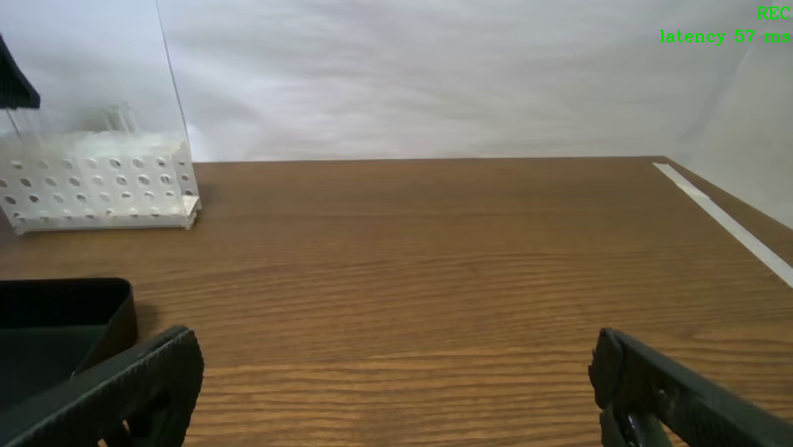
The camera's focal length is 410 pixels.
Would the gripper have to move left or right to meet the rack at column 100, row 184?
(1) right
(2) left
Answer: 2
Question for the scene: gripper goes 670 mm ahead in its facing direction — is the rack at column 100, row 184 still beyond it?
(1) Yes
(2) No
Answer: 2
